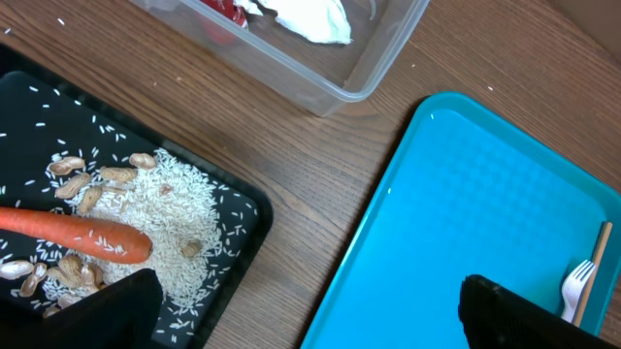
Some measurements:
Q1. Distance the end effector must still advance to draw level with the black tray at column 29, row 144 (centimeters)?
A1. 17.9 centimeters

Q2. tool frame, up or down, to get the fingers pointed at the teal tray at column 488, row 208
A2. Down

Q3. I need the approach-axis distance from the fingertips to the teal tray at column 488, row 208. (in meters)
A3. 0.229 meters

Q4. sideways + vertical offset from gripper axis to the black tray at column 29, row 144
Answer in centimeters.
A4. Left 24.1 centimeters / down 2.1 centimeters

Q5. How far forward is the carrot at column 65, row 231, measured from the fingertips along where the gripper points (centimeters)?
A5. 13.4 centimeters

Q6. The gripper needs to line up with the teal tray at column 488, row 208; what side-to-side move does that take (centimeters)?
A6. Right 19.8 centimeters

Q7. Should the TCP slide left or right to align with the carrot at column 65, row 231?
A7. Left

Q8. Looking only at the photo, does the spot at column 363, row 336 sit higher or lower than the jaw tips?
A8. Lower

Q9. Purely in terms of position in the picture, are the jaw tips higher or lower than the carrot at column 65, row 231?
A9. Lower

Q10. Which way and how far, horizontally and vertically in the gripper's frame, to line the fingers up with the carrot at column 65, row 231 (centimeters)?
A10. Left 19.8 centimeters / down 7.8 centimeters

